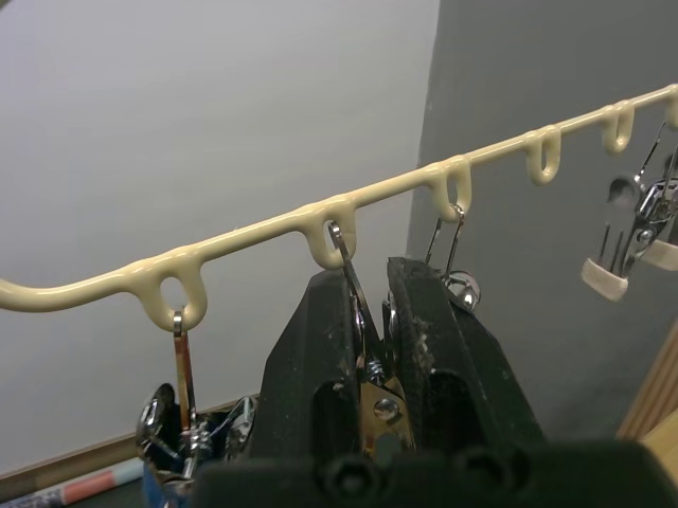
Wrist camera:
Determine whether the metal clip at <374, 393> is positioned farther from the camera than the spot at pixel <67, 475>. No.
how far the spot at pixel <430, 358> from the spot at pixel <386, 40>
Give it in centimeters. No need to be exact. I get 88 centimeters.
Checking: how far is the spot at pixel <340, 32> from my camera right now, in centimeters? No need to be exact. Close to 78 centimeters.
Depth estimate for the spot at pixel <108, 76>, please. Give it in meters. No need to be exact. It's 0.65 meters away.
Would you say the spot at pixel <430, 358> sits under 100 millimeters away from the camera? Yes.
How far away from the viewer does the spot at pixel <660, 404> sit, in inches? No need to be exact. 16 inches or so.
